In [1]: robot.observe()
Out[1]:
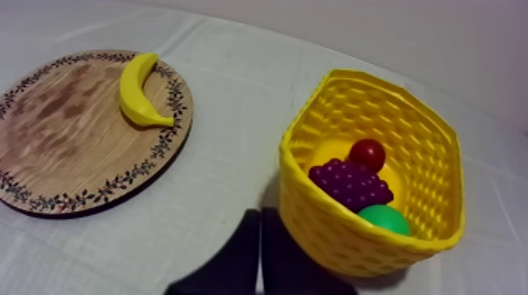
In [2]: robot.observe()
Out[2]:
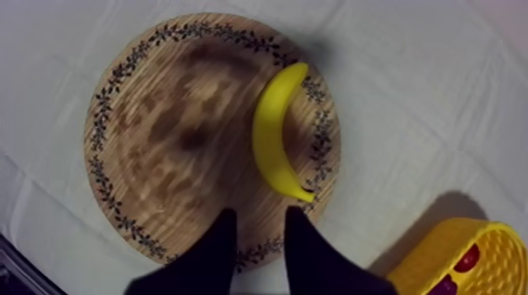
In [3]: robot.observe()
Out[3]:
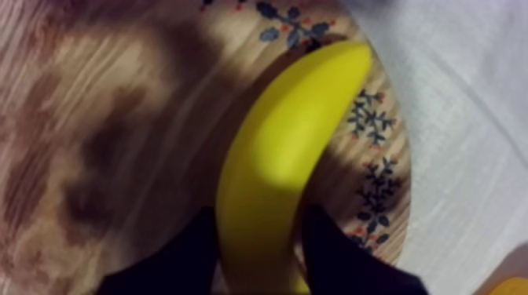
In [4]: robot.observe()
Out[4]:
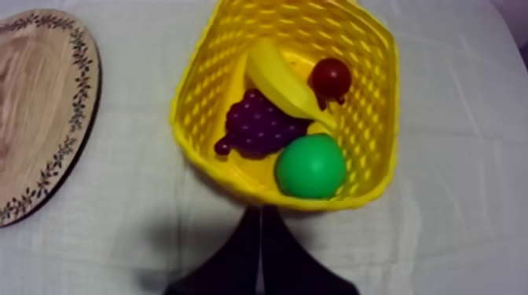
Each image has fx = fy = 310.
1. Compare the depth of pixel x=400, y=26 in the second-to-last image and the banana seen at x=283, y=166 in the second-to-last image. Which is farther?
My answer is pixel x=400, y=26 in the second-to-last image.
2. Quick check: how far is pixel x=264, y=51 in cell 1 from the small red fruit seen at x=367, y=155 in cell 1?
approx 28.8 centimeters
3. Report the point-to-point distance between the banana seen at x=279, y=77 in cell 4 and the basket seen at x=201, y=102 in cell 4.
Around 7.1 centimeters.
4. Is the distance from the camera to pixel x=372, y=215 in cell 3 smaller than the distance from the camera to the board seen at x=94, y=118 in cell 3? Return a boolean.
False
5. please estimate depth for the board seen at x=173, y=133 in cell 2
Depth: 33.5 centimeters.
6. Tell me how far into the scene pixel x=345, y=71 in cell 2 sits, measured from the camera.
I'd estimate 33.8 centimeters.
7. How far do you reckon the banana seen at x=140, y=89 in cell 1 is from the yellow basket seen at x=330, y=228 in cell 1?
That's roughly 28.2 centimeters.
